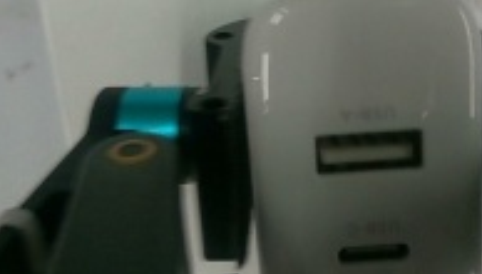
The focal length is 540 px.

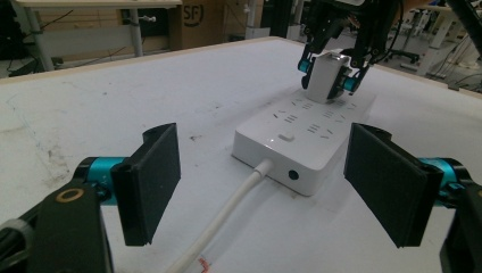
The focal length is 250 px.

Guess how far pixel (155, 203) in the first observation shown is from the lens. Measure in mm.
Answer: 67
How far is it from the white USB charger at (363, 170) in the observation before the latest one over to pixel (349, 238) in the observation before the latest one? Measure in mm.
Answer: 11
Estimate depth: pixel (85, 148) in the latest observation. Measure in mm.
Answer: 231
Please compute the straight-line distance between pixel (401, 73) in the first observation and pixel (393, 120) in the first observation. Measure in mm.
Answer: 7
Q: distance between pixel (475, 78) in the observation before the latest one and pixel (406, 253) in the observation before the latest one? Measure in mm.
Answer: 29
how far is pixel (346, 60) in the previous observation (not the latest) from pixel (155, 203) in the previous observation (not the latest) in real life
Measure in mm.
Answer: 33
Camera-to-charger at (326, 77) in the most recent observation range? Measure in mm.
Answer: 280
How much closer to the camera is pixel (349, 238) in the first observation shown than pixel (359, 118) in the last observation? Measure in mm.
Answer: 190
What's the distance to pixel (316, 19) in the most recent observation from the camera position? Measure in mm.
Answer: 288
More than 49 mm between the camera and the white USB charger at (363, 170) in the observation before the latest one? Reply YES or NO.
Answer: YES
